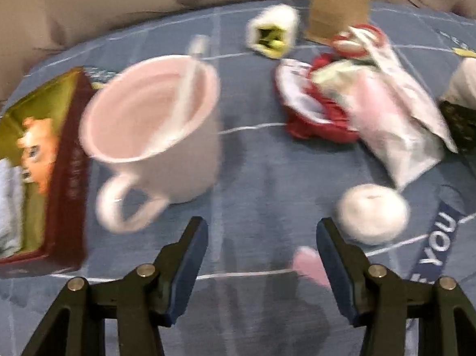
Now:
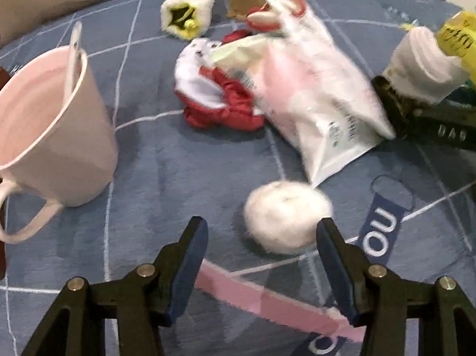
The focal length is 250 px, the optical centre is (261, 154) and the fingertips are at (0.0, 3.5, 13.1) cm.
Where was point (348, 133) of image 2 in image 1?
[423, 149]
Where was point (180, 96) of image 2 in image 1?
[289, 110]
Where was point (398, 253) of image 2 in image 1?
[456, 250]
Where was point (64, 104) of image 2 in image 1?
[180, 109]
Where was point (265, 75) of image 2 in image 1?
[357, 97]
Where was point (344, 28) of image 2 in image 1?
[407, 53]
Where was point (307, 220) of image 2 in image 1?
[391, 220]
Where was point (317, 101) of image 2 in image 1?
[403, 123]
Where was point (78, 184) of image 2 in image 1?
[188, 183]
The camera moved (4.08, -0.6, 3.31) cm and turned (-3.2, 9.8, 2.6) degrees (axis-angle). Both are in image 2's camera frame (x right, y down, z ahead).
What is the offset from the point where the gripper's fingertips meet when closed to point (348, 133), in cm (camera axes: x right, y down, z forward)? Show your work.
Same point in image 1: (423, 149)
Lens distortion: too large to triangulate
Depth by eye ~ 15.2 cm
Right of the camera ~ 5.6 cm
Down from the camera ~ -1.4 cm
From the fingertips = (right, down, depth) - fingertips = (5.6, -1.4, 15.2) - (0.0, 3.5, 13.1) = (5.6, -4.9, 2.1) cm
Between the fingers? no
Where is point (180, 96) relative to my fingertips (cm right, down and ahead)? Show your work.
Same point in image 1: (289, 110)
Lens distortion: too large to triangulate
Depth by eye ~ 15.6 cm
Right of the camera ~ -5.4 cm
Down from the camera ~ -3.9 cm
From the fingertips = (right, down, depth) - fingertips = (-5.4, -3.9, 15.6) - (0.0, 3.5, 13.1) = (-5.4, -7.4, 2.5) cm
Between the fingers? no
